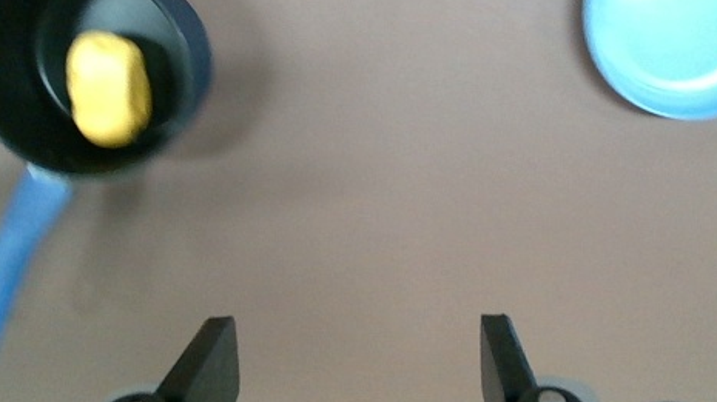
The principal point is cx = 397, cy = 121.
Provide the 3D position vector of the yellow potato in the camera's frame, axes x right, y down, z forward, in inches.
(-9.2, -1.7, 18.8)
